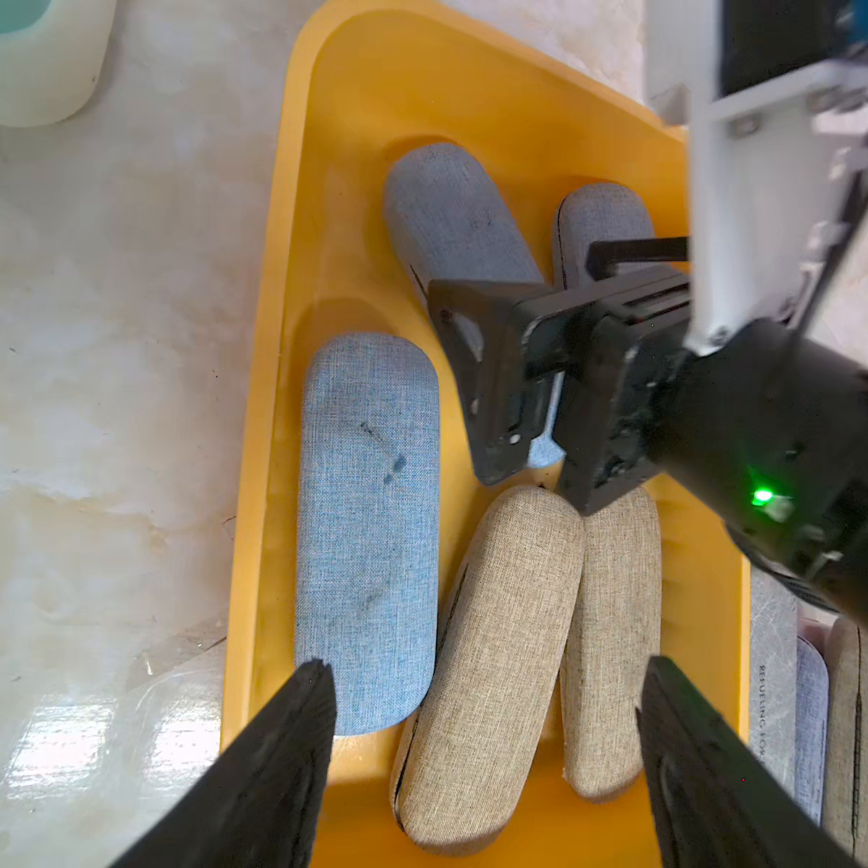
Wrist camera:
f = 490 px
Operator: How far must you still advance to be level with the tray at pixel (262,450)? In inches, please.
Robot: 2.7 inches.
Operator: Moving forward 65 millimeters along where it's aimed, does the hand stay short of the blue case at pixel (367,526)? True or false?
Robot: True.
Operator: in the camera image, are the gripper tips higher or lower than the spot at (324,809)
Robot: Higher.
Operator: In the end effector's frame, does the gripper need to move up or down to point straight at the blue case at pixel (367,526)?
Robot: Down.
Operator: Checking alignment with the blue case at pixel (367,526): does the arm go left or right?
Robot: Left.
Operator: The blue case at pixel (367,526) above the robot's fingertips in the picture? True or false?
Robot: True.
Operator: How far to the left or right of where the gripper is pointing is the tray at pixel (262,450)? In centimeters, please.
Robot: Left: 6.7 centimeters.
